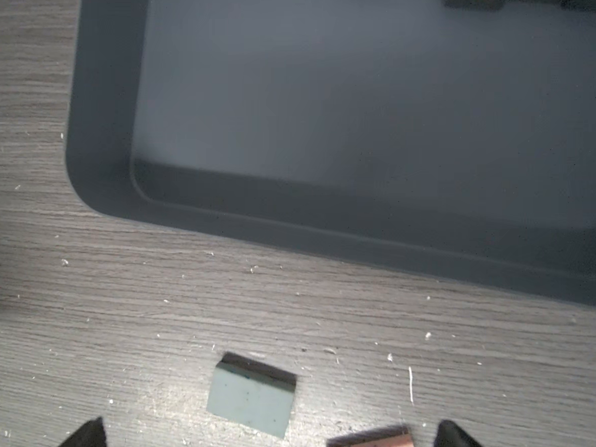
Could you tell me the side and height adjustment to line the gripper up with the dark slate-grey storage box at [103, 96]? In inches, please. A rough figure will do. Return JSON. Count right and up as positive.
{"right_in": -3, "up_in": 3}

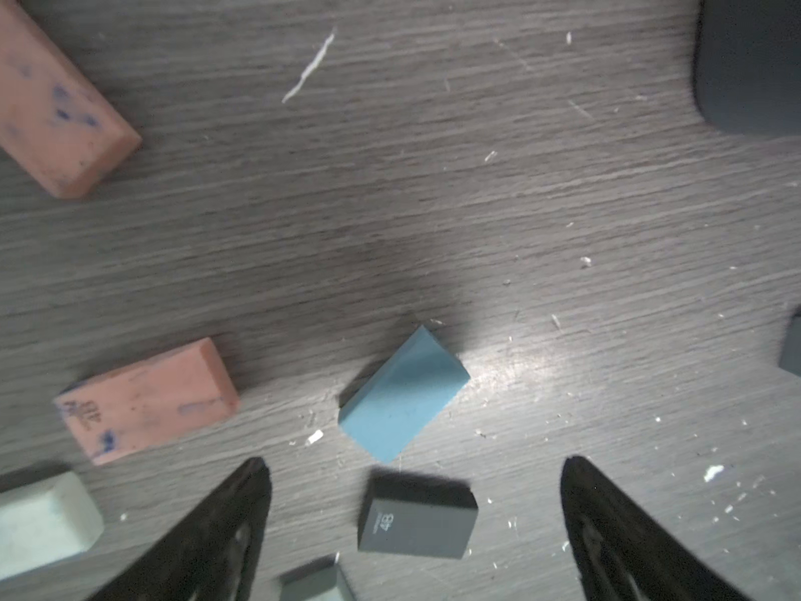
Could you tell me the side and height adjustment to line the gripper up with the long pink eraser at [24, 94]? In inches, please. A rough figure will do. Return JSON. Use signs: + is right and up.
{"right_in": -4, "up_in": 4}

